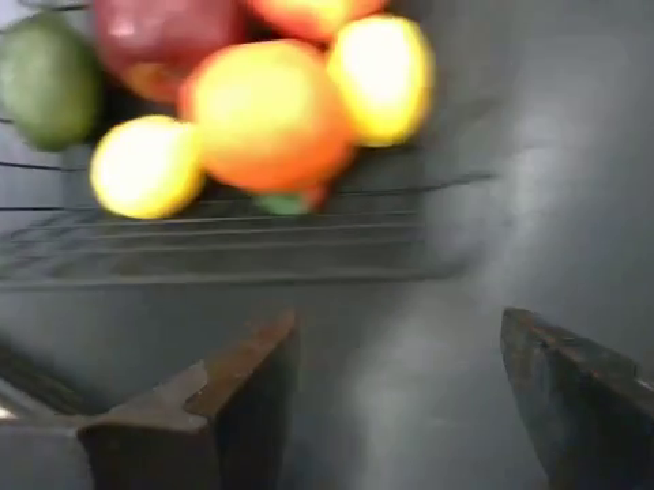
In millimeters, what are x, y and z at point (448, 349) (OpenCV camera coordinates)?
(77, 66, 272)

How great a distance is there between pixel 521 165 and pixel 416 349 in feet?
0.425

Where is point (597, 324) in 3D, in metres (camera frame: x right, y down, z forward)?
(0.165, 0.049, 0.254)

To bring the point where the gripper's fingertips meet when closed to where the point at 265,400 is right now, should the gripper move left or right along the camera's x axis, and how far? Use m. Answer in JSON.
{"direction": "left", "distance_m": 0.030}

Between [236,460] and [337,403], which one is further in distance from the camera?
[337,403]

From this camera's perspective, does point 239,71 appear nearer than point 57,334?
Yes

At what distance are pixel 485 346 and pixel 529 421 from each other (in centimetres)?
19.2

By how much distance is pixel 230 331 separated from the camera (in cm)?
29.5

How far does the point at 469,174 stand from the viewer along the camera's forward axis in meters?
0.259

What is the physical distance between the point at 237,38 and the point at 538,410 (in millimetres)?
213

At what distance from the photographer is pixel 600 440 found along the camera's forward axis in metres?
0.064

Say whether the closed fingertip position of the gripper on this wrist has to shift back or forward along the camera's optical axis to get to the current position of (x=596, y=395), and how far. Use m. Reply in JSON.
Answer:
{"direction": "back", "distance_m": 0.043}

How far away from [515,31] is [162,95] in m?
0.201

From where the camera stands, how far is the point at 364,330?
0.280 m

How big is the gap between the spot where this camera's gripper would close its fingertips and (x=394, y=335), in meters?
0.174

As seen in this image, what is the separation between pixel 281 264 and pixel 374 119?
0.367ft

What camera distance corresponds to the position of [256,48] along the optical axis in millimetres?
198

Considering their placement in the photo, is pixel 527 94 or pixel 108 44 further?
pixel 527 94

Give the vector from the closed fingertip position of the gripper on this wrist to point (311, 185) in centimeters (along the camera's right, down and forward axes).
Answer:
(-2.6, -4.9, 10.8)

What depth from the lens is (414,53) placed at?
0.220 m

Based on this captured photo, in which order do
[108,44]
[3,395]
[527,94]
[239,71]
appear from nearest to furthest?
[239,71] < [108,44] < [527,94] < [3,395]

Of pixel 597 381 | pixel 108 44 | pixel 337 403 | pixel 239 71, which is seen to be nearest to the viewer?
pixel 597 381

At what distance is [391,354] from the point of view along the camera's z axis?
0.913 ft

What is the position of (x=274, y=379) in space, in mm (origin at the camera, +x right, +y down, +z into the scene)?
(-9, 25, 82)

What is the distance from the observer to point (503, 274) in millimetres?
261

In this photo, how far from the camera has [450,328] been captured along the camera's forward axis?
270 mm
